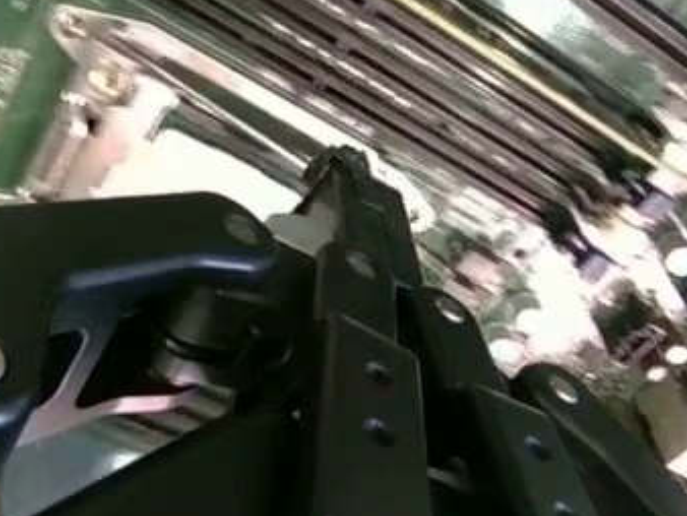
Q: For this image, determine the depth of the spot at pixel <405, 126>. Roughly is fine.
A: It's roughly 19 cm from the lens.
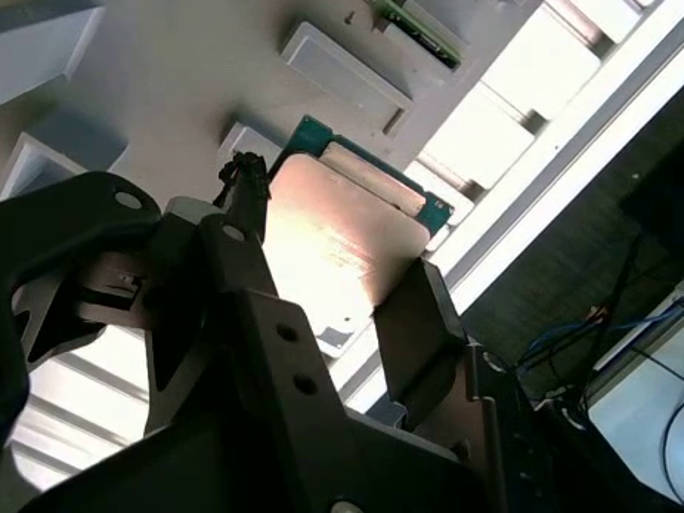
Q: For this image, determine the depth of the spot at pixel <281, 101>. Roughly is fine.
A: It's roughly 25 cm from the lens.
